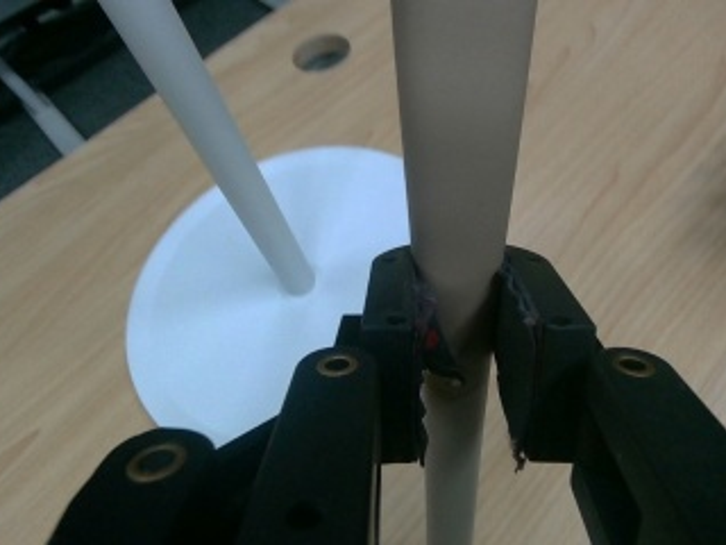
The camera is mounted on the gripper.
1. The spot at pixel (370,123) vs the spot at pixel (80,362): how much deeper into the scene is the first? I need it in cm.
5.3 centimetres.
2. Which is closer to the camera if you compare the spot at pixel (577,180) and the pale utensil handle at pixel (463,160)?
The pale utensil handle at pixel (463,160).
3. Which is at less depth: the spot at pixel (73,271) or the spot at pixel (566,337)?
The spot at pixel (566,337).
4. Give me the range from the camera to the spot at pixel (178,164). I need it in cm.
38.1 centimetres.
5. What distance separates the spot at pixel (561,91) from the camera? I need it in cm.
33.9 centimetres.
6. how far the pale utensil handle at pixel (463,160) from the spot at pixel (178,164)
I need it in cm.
34.7 centimetres.
